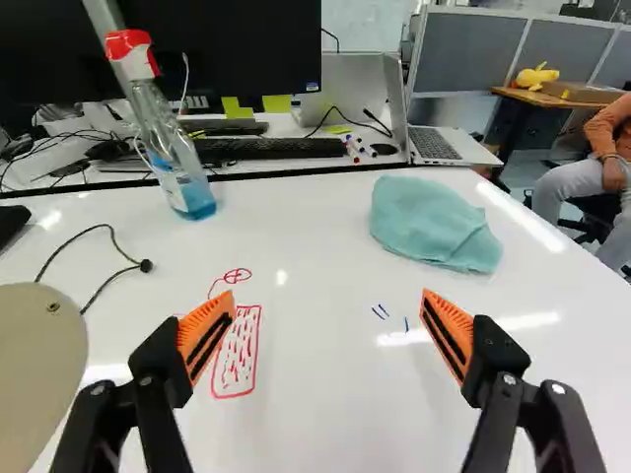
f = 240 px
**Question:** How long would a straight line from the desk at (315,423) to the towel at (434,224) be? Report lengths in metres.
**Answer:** Straight line: 0.299 m.

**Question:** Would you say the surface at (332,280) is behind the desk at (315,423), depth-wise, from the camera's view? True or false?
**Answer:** True.

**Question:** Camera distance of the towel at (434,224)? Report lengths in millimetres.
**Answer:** The camera is 358 mm from the towel at (434,224).

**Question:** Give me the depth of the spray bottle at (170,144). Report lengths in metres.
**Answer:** The camera is 0.356 m from the spray bottle at (170,144).

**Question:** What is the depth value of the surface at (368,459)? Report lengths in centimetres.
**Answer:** Somewhere near 18.1 cm.

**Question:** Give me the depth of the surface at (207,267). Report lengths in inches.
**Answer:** 13.4 in from the camera.

